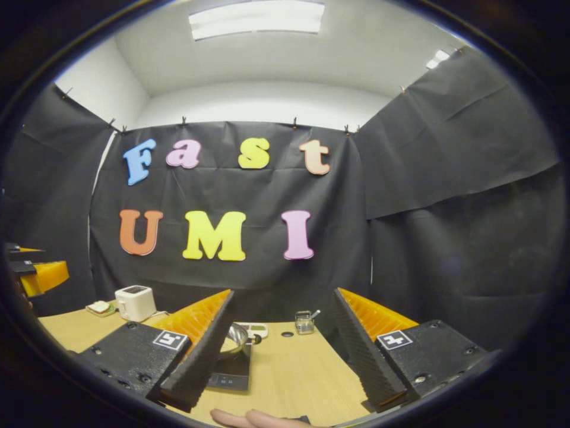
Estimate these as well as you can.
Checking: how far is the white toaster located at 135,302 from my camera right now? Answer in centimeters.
60.0 cm
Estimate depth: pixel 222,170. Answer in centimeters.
116.6 cm
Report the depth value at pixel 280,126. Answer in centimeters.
133.6 cm
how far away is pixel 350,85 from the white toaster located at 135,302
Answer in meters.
3.611 m
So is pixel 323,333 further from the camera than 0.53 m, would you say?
yep
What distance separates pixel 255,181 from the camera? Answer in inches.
46.2 in
